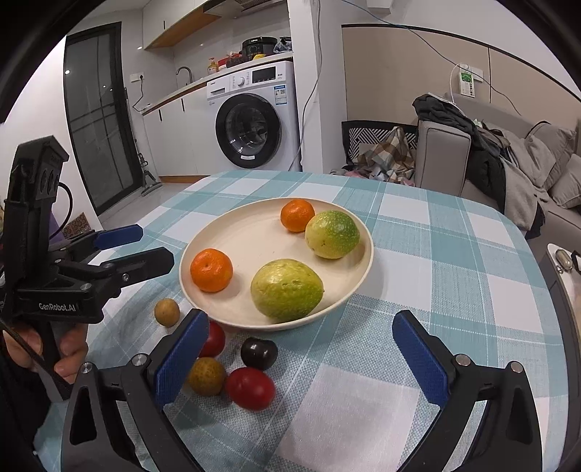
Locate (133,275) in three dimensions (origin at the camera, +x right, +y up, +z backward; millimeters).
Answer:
(-102, -15, -107)

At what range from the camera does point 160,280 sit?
0.23 metres

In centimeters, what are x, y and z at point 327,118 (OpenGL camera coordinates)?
(14.5, 73.1, -106.6)

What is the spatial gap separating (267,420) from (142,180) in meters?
2.57

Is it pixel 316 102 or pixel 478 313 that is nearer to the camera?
pixel 478 313

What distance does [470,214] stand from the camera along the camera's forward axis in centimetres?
28.2

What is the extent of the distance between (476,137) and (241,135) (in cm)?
131.4

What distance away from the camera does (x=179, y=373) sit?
6.8 cm

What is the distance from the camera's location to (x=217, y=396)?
12.6 cm

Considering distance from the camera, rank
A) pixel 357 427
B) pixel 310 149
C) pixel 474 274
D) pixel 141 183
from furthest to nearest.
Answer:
pixel 141 183 → pixel 310 149 → pixel 474 274 → pixel 357 427

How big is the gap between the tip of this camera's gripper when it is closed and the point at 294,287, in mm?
21

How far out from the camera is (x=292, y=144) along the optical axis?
110.9 centimetres

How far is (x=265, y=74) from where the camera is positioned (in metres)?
0.89

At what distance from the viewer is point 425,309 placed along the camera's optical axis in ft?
0.56

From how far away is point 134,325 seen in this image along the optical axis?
0.17 metres

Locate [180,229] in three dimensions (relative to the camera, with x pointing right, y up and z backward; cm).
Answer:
(-19.1, 3.5, -31.5)

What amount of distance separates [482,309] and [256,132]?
1.58 metres

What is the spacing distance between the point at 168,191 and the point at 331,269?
2113mm

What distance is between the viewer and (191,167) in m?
1.68

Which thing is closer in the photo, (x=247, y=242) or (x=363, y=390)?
(x=363, y=390)

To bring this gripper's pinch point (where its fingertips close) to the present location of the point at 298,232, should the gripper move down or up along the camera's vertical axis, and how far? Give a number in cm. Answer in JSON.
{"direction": "up", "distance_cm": 5.9}

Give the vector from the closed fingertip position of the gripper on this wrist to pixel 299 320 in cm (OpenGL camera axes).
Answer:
(-0.2, -1.0, -1.6)

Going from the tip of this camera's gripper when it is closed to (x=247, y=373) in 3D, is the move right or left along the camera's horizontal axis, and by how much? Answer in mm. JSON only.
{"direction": "left", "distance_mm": 34}

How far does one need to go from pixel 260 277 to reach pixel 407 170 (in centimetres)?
140.7

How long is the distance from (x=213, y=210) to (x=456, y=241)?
14.60 inches

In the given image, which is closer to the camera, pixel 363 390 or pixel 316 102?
pixel 363 390

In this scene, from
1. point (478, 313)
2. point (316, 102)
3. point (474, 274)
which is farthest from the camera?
point (316, 102)
